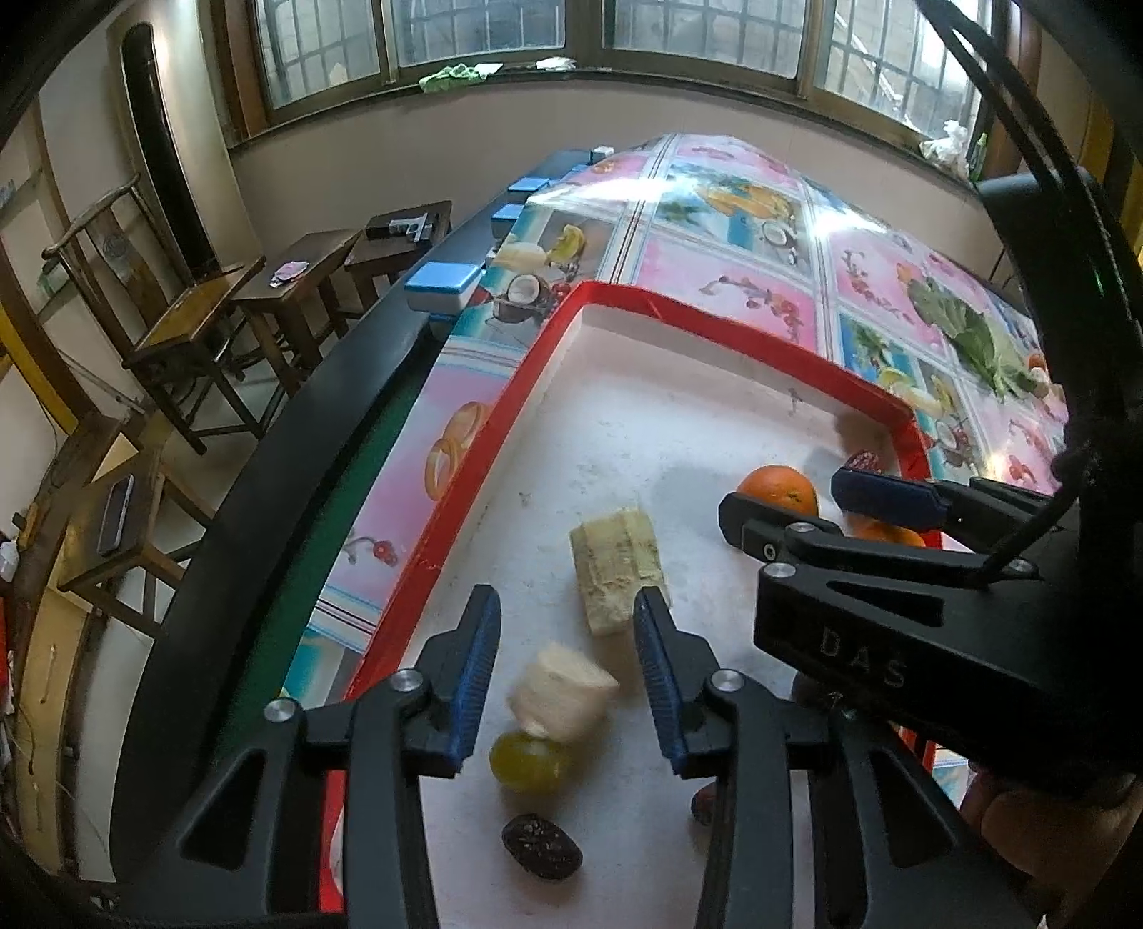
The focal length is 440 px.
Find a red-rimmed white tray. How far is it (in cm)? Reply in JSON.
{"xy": [649, 401], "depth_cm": 20.1}
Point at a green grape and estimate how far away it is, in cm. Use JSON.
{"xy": [526, 762], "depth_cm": 10.6}
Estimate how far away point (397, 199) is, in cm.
110.7
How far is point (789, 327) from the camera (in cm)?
23.8
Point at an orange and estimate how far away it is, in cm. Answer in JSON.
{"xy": [779, 485], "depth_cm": 14.7}
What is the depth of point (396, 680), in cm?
7.6
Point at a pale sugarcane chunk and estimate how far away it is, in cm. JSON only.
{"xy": [613, 549], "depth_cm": 13.5}
